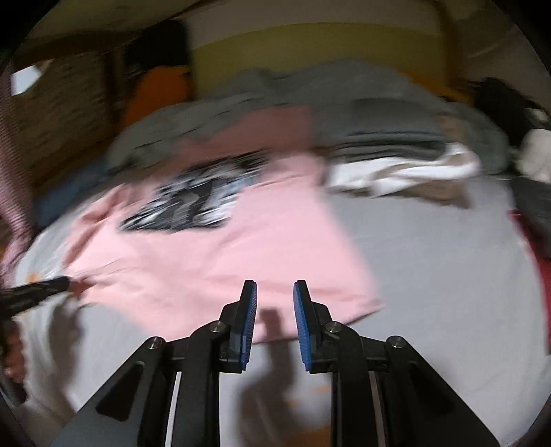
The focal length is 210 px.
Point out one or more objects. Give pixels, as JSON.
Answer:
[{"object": "yellow pillow", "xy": [310, 48]}]

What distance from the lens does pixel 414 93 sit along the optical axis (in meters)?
0.439

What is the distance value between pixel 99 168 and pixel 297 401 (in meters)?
1.020

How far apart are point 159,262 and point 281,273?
0.146 m

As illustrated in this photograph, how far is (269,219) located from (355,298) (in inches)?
5.34

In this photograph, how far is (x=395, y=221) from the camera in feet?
0.721

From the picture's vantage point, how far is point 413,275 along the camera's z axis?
0.158 meters

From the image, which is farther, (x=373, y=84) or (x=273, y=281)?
(x=373, y=84)

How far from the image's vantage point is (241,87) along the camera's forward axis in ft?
2.661

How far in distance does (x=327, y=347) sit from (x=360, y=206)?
0.221m

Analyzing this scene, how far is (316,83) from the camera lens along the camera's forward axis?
0.677 metres

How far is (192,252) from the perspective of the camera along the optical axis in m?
0.228

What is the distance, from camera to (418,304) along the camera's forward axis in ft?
0.445

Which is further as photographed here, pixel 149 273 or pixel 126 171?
pixel 126 171

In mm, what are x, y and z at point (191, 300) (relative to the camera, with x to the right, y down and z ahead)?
(-75, 61, 173)

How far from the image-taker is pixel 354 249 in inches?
7.76

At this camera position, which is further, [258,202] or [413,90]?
[413,90]

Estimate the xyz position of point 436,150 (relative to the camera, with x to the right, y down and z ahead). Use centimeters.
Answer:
(21.3, -10.8, 20.4)
